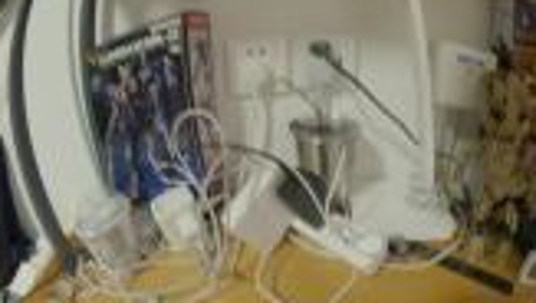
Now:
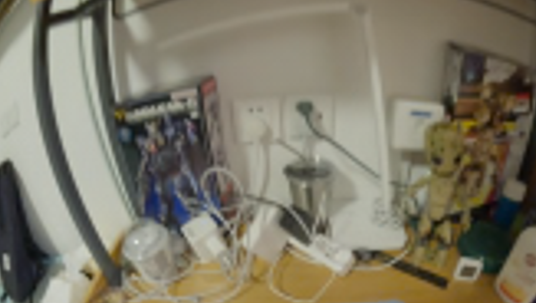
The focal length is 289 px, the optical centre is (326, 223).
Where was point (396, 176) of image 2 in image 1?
[439, 144]
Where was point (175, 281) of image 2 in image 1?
[134, 272]
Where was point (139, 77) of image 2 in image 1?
[124, 22]
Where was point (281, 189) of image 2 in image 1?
[285, 159]
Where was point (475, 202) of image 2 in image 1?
[535, 183]
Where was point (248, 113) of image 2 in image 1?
[246, 57]
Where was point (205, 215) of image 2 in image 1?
[182, 186]
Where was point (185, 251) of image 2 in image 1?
[156, 236]
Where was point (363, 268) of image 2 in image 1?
[397, 265]
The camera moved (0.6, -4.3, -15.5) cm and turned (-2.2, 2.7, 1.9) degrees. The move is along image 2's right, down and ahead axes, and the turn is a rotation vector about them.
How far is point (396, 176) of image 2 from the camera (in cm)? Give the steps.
Match in image 1: (439, 144)
Lens distortion: too large to triangulate
Depth ≈ 57.4 cm
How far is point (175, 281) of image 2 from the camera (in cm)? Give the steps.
Match in image 1: (134, 272)
Lens distortion: too large to triangulate
Depth ≈ 46.9 cm
